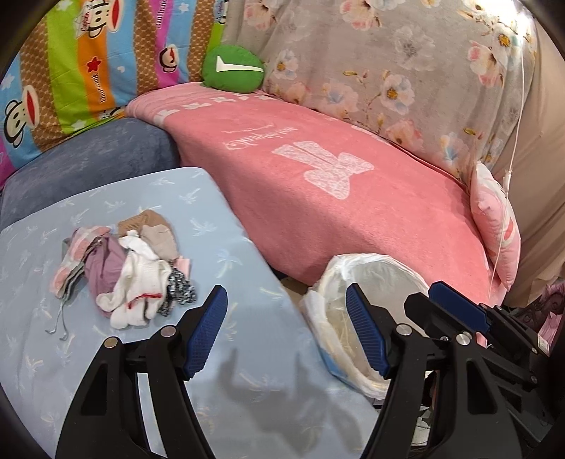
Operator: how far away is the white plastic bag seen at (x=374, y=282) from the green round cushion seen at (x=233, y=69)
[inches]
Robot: 46
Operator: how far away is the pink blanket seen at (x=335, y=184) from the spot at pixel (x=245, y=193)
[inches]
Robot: 8
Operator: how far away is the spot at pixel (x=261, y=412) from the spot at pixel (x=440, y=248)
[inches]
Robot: 18
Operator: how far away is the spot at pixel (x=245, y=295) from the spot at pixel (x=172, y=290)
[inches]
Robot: 4
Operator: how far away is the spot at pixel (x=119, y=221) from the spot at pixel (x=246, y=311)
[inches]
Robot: 11
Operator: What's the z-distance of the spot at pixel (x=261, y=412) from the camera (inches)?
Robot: 7
